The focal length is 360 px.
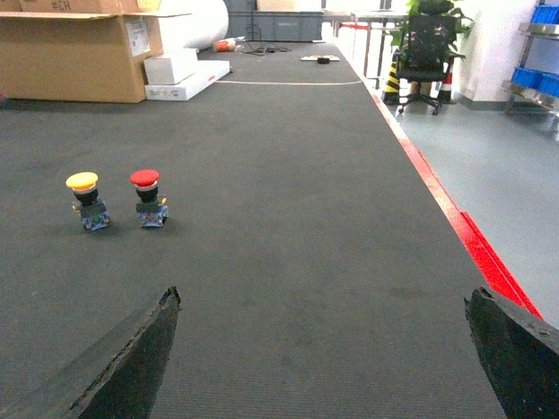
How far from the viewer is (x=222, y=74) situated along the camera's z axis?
4.989 feet

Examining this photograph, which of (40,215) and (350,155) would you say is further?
(350,155)

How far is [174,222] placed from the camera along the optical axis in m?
0.540

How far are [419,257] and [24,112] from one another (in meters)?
1.157

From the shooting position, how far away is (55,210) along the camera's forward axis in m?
0.574

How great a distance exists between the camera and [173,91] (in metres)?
1.171

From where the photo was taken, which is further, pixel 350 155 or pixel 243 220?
pixel 350 155

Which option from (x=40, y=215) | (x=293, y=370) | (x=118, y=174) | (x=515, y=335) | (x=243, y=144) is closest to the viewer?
(x=515, y=335)

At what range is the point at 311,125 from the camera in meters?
0.971

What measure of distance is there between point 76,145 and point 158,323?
889 millimetres

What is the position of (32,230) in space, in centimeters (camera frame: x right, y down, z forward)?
(-35.6, 3.0, 52.5)

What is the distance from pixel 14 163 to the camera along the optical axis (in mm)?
751

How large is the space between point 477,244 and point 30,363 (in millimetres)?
543

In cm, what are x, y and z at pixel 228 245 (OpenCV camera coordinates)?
(-6.9, 4.9, 49.1)

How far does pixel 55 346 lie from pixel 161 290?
11.2cm

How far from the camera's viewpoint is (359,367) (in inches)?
12.82

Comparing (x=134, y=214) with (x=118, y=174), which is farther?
(x=118, y=174)

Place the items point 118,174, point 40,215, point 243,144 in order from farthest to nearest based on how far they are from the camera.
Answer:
point 243,144, point 118,174, point 40,215

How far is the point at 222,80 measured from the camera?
1488 millimetres

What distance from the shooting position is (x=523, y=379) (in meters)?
0.079

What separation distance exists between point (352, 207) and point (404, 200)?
9.8cm

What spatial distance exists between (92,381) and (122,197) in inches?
23.33

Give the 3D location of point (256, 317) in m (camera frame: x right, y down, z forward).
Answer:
(-0.025, 0.114, 0.378)
